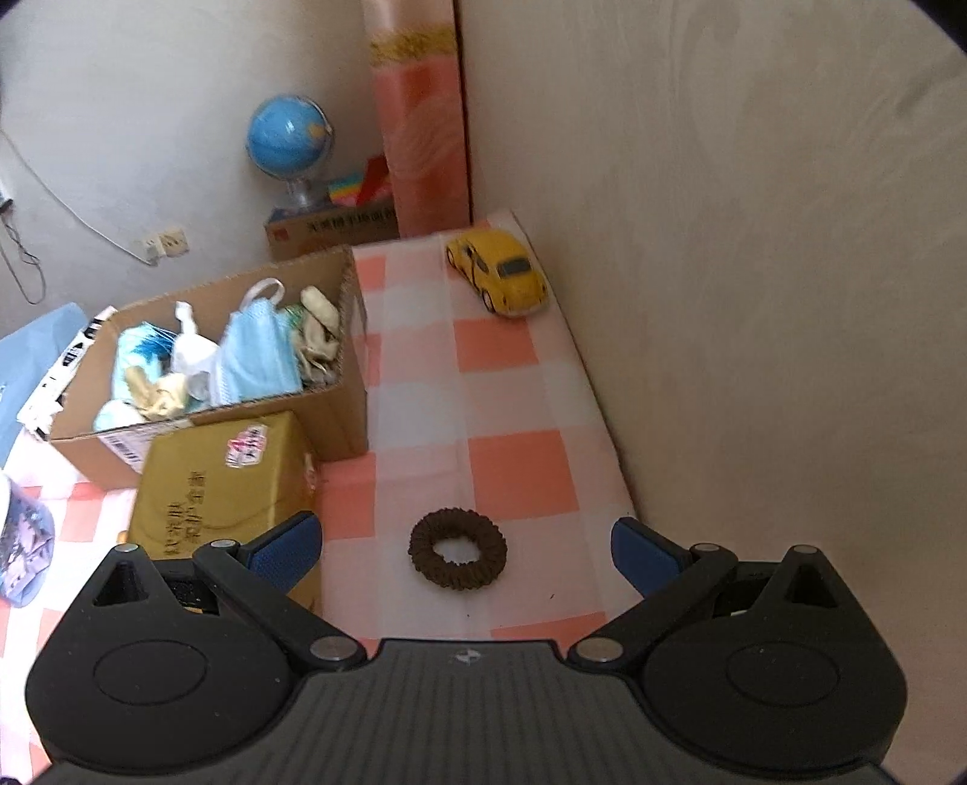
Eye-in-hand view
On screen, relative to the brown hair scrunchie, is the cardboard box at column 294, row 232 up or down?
Up.
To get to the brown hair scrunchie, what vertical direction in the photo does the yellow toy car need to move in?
Down.
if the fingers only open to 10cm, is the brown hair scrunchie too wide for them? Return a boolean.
False
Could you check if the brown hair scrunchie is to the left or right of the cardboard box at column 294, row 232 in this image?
Right.
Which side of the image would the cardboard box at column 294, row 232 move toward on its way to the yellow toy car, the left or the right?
Right.
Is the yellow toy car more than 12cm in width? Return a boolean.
False
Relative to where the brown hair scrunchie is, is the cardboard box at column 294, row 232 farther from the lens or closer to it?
Farther.
